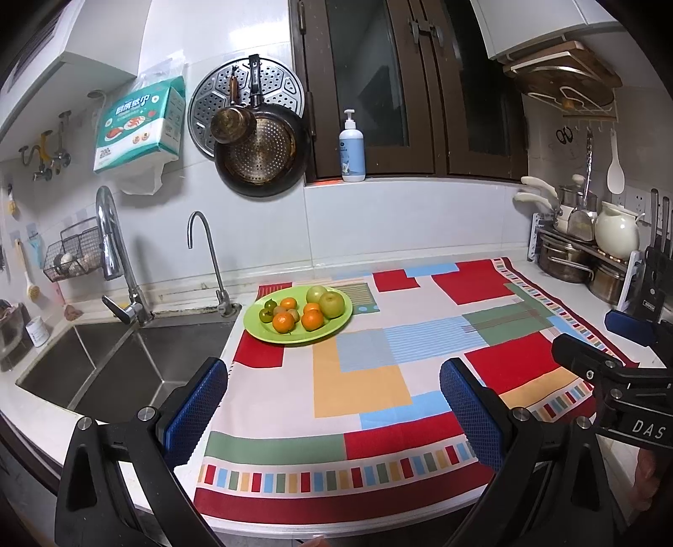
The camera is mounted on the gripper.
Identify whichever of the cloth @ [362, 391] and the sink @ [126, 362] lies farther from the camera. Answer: It's the sink.
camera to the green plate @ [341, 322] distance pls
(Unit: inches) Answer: 18.4 in from the camera.
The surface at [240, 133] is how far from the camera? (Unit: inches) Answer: Around 17.7 in.
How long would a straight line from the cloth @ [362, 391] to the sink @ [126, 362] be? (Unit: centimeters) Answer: 52.7 cm or so.
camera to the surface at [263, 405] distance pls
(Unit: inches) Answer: Roughly 12.5 in.
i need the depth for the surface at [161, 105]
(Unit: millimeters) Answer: Depth: 373 mm.
